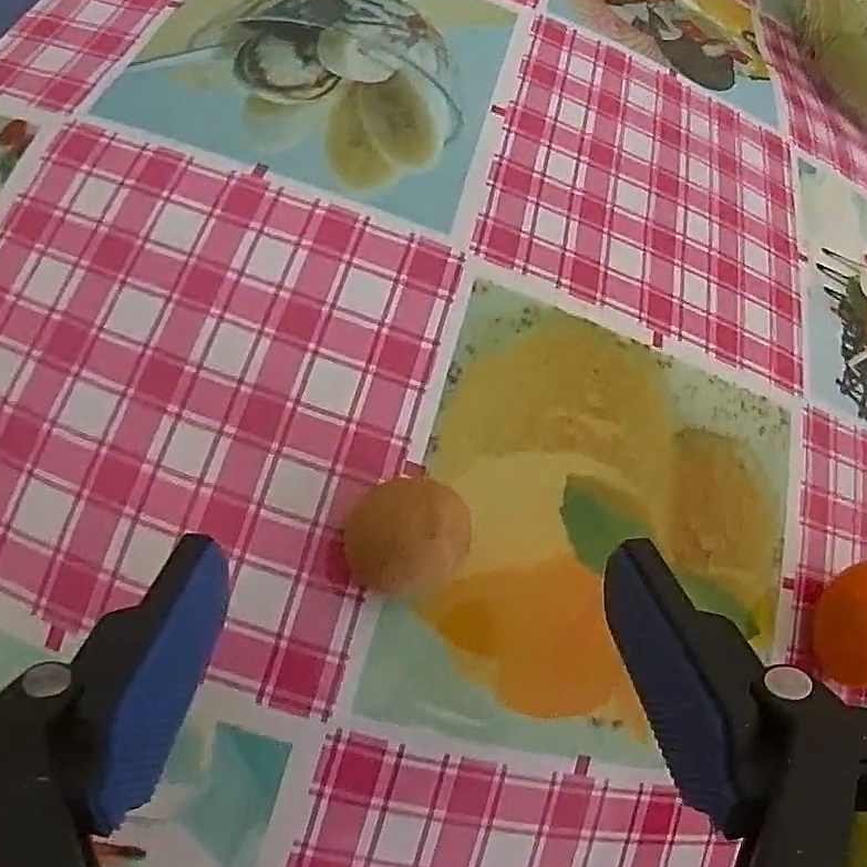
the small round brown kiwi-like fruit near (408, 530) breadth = 1.0 inches
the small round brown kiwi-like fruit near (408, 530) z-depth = 5.1 inches
